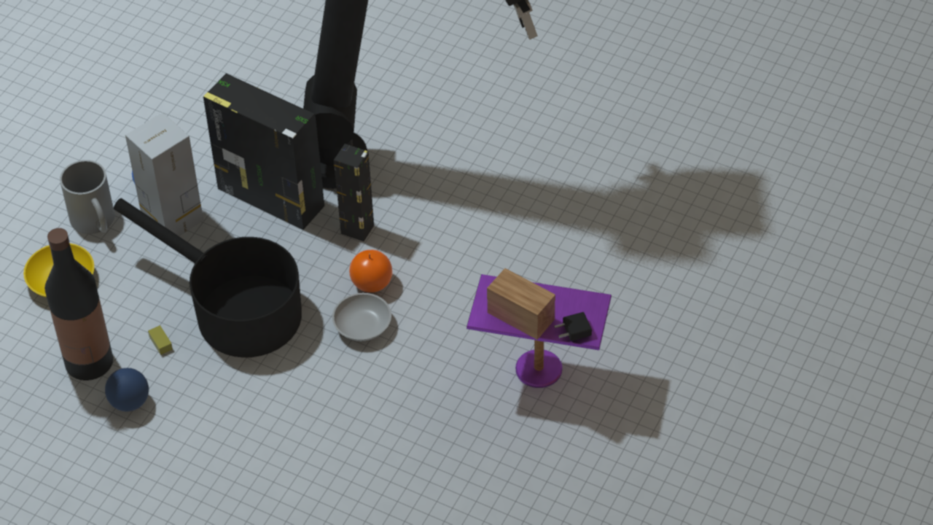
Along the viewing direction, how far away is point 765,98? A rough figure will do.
3.7 m.

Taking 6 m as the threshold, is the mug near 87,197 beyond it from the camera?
No.

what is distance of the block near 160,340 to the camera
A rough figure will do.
3.4 m.

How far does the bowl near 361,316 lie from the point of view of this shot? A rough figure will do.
3.5 m.

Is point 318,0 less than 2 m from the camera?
No.

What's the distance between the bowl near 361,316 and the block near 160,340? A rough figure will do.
0.3 m.

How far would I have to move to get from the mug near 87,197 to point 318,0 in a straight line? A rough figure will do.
0.6 m.

